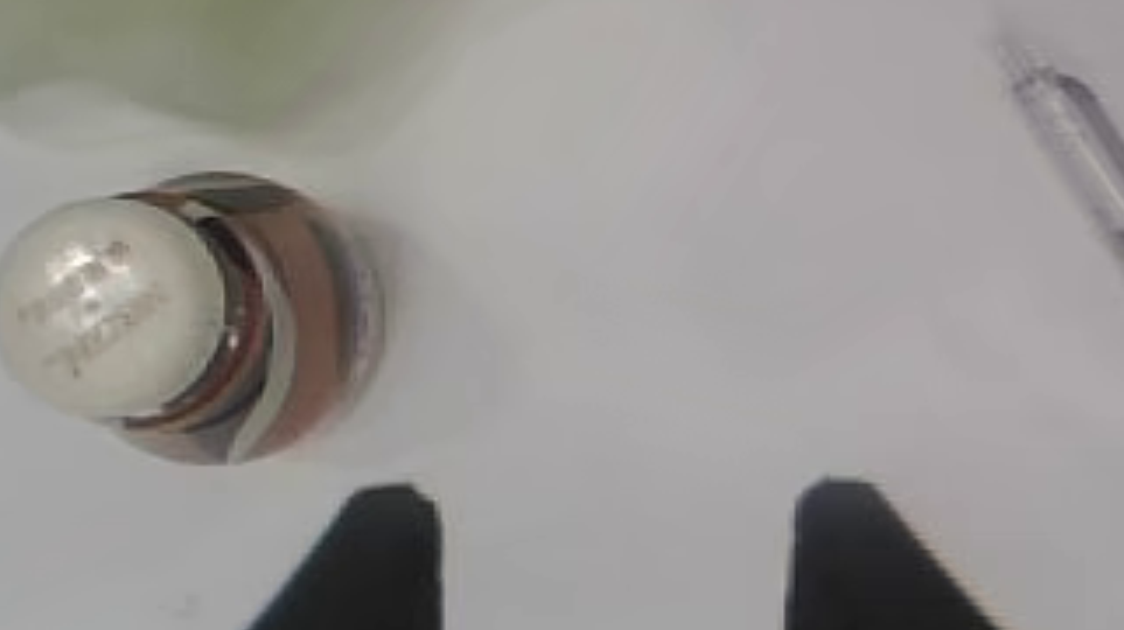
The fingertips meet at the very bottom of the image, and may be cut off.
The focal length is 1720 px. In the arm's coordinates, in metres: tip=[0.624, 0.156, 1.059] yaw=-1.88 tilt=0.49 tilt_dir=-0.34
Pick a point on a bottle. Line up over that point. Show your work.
Bottle: at (201, 316)
Where the gripper would land: (573, 433)
Gap right in the picture ≈ -0.056 m
Gap up in the picture ≈ 0.024 m
Picture right, in the arm's axes = (cos(yaw), sin(yaw)) = (cos(-1.88), sin(-1.88)) = (-0.304, -0.953)
Picture up, in the arm's axes = (-sin(yaw), cos(yaw)) = (0.953, -0.304)
Move = gap right × picture right + gap up × picture up = -0.056 × (-0.304, -0.953) + 0.024 × (0.953, -0.304) = (0.040, 0.046) m
Goal = tip + move = (0.624, 0.156) + (0.040, 0.046) = (0.664, 0.202) m
Length of the move = √(0.040² + 0.046²) = 0.061 m
Lined up to begin with (within 0.02 m)? 0.061 ≥ 0.02, so no
